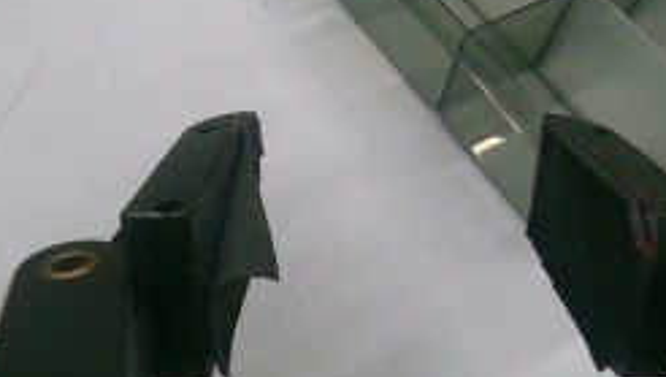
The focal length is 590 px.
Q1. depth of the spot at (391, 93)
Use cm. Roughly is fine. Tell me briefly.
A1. I'd estimate 20 centimetres.

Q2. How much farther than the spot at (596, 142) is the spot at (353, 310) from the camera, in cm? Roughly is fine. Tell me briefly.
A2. I'd say 7 centimetres.

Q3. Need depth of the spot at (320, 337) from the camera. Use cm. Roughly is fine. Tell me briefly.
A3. About 16 centimetres.

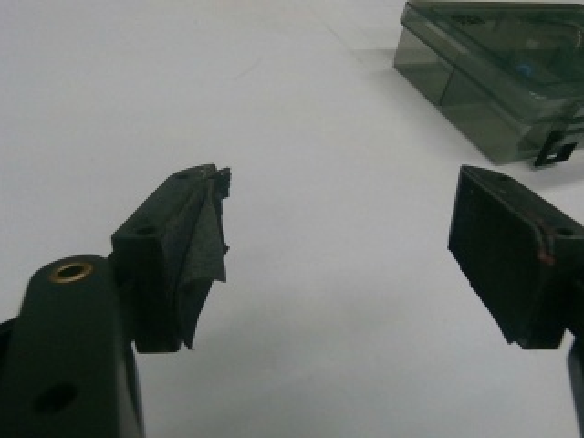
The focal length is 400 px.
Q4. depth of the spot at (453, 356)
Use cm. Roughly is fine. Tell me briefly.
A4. I'd estimate 15 centimetres.

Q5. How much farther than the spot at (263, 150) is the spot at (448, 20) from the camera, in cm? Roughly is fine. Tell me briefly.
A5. I'd say 4 centimetres.

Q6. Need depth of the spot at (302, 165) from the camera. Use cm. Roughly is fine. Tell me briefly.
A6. About 21 centimetres.

